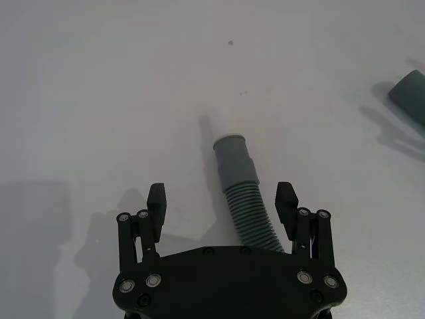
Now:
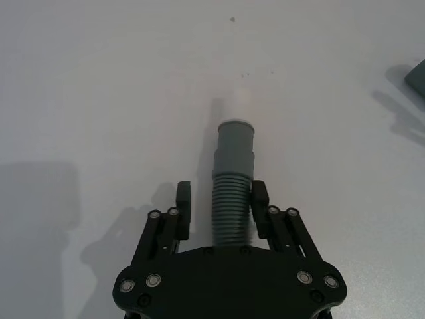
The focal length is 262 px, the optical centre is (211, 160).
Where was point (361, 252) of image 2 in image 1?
[355, 257]
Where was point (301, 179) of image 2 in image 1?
[296, 190]
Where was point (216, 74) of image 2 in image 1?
[214, 94]
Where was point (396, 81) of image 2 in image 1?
[381, 96]
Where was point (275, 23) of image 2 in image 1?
[267, 46]
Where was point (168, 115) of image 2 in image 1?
[170, 134]
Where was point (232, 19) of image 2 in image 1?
[227, 44]
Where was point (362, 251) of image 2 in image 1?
[356, 256]
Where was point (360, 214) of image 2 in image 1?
[353, 221]
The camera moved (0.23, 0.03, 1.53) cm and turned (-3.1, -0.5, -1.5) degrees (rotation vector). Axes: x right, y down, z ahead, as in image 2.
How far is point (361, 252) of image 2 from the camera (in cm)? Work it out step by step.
Same point in image 1: (355, 257)
Lens distortion: small
Without the rotation = (355, 257) rotated by (3.1, 0.5, 1.5) degrees = (353, 245)
Disparity in x = 353 − 361 = -8 px, too small to triangulate
Depth by eye ≈ 19.2 cm
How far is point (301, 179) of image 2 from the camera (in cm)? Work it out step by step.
Same point in image 1: (296, 190)
Lens distortion: small
Without the rotation = (296, 190) rotated by (3.1, 0.5, 1.5) degrees = (297, 178)
Disparity in x = 297 − 301 = -4 px, too small to triangulate
Depth by eye ≈ 20.8 cm
